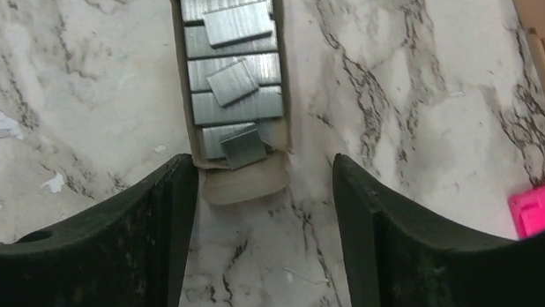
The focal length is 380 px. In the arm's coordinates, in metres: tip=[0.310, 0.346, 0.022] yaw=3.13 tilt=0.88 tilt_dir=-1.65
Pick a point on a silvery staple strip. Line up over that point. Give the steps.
Silvery staple strip: at (260, 106)
Spot straight below the gripper: (263, 162)
Offset right in the image ≈ -0.001 m
Offset up in the image ≈ 0.022 m
Image right, in the arm's axes = (cos(yaw), sin(yaw)) = (cos(3.13), sin(3.13)) = (-1.000, 0.012)
Image up, in the arm's axes = (-sin(yaw), cos(yaw)) = (-0.012, -1.000)
Move = offset right · image right + offset up · image up = -0.001 · (-1.000, 0.012) + 0.022 · (-0.012, -1.000) = (0.001, -0.022) m
New position = tip + move = (0.310, 0.346) + (0.001, -0.022) = (0.311, 0.324) m
Distance to move = √(0.001² + (-0.022)²) = 0.022 m
Already lined up (within 0.02 m)? 0.022 ≥ 0.02, so no
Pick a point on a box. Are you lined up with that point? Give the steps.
Box: at (245, 183)
Spot straight below the gripper: (263, 162)
Offset right in the image ≈ -0.008 m
Offset up in the image ≈ -0.007 m
Image right, in the arm's axes = (cos(yaw), sin(yaw)) = (cos(3.13), sin(3.13)) = (-1.000, 0.012)
Image up, in the arm's axes = (-sin(yaw), cos(yaw)) = (-0.012, -1.000)
Move = offset right · image right + offset up · image up = -0.008 · (-1.000, 0.012) + (-0.007) · (-0.012, -1.000) = (0.008, 0.007) m
New position = tip + move = (0.310, 0.346) + (0.008, 0.007) = (0.318, 0.353) m
Distance to move = √(0.008² + 0.007²) = 0.011 m
Lined up (within 0.02 m)? 0.011 < 0.02, so yes
